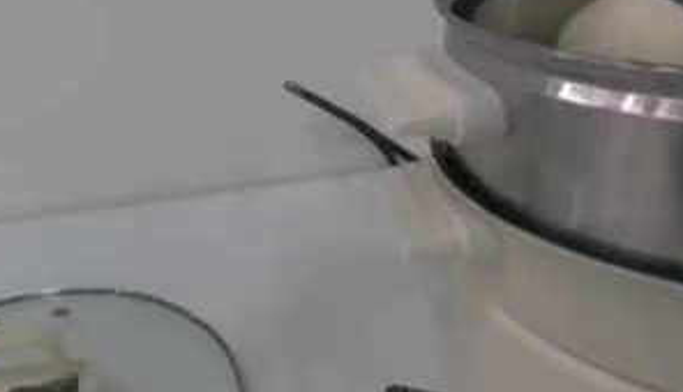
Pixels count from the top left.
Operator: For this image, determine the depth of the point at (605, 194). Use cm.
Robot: The camera is 28.1 centimetres from the point at (605, 194).
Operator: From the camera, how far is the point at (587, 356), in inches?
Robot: The camera is 12.5 inches from the point at (587, 356).
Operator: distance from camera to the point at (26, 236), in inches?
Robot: 23.7 inches or so.
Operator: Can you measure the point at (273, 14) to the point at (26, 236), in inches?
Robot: Close to 10.7 inches.
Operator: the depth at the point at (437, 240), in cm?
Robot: The depth is 33.0 centimetres.
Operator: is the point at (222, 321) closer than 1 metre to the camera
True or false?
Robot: True.
